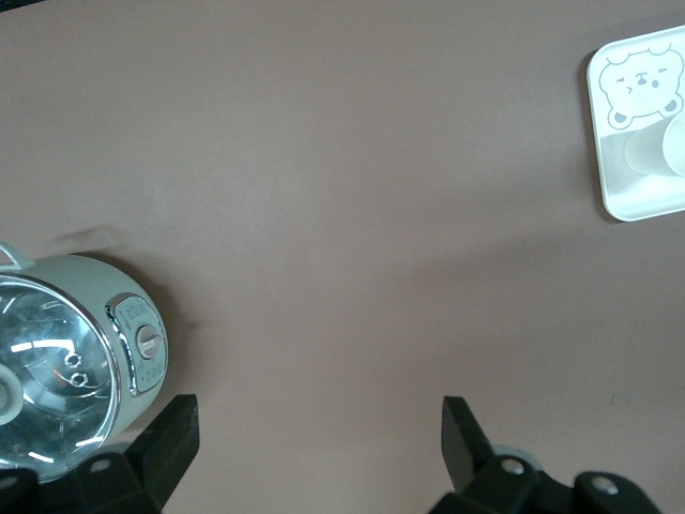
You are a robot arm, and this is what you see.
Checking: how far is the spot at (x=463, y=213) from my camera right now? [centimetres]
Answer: Around 54.5 centimetres.
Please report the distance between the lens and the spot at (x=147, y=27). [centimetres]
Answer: 52.2 centimetres from the camera.
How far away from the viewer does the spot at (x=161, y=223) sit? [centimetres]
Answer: Approximately 55.7 centimetres.
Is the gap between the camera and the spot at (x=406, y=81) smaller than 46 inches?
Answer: yes
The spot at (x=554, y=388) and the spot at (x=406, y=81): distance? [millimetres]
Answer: I get 461 millimetres.
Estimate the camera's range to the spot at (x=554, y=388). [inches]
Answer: I'd estimate 22.7 inches.
